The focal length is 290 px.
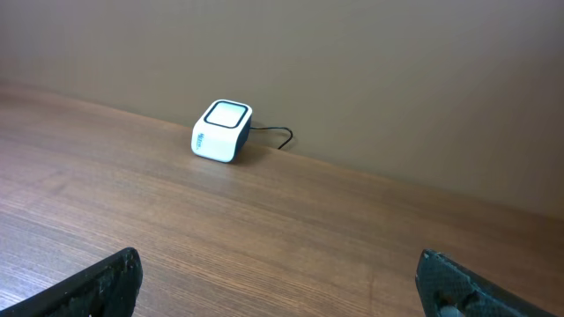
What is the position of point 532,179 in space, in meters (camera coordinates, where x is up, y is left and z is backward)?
(-0.042, -0.499, -0.556)

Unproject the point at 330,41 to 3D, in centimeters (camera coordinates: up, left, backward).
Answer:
(22.7, -10.0, -55.7)

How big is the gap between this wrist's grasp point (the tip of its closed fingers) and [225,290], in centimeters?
24.1

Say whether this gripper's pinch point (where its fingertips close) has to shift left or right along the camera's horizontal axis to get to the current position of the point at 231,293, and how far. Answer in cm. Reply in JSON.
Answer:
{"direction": "left", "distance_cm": 5.0}

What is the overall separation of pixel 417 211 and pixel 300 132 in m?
0.286

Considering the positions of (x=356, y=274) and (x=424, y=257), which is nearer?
(x=424, y=257)

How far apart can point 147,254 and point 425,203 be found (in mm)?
475

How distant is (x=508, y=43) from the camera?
486mm

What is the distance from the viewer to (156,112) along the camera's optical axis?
0.715 metres

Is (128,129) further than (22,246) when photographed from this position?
Yes

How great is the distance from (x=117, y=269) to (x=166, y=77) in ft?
2.193

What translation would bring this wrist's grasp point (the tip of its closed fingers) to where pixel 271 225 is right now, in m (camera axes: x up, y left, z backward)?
(-0.062, 0.010, -0.315)

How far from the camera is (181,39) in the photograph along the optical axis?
629 mm

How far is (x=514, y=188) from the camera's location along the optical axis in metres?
0.571

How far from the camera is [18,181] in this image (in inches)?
16.02

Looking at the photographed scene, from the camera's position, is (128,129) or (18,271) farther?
(128,129)

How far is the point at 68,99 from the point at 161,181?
0.490 meters

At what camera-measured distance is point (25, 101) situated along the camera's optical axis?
67.4 cm

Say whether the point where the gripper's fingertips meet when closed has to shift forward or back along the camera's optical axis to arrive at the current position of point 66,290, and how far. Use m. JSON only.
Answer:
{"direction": "back", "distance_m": 0.030}

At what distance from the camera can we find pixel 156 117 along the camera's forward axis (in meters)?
0.720

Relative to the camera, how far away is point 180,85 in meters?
0.672

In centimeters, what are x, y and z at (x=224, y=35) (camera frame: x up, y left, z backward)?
(25.9, 11.6, -60.3)

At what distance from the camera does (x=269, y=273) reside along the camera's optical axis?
332 mm

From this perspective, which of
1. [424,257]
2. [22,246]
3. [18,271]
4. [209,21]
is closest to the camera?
[424,257]

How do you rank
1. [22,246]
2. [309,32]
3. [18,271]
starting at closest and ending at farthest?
[18,271] → [22,246] → [309,32]

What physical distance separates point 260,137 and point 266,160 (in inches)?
3.81

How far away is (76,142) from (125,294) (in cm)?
56.8
